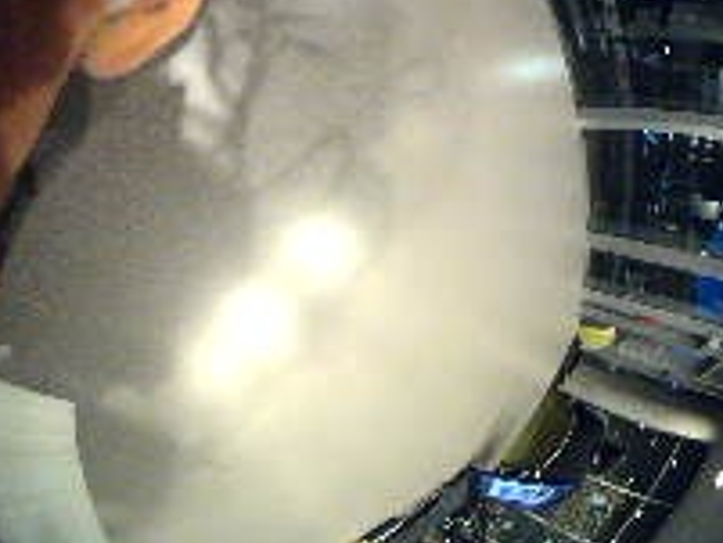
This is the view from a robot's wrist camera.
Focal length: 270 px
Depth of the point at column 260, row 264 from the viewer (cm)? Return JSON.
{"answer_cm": 12}
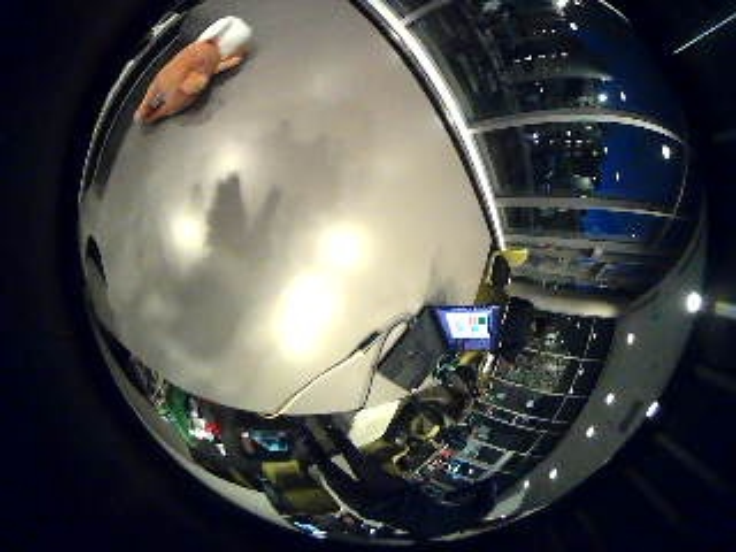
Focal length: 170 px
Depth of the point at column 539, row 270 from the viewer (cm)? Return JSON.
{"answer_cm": 313}
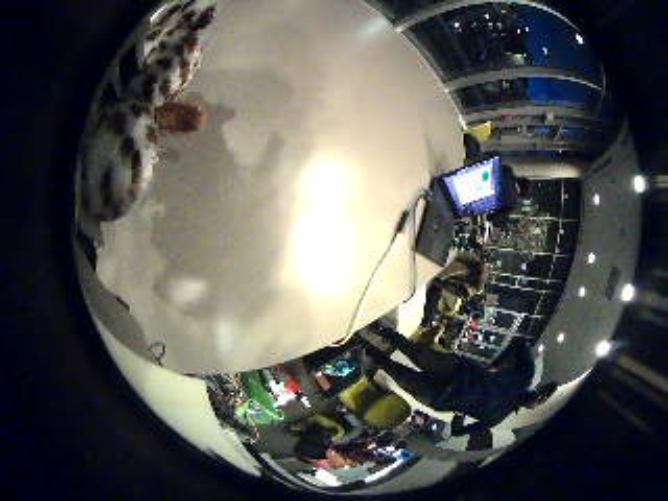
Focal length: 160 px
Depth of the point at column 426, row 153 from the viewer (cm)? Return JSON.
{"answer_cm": 47}
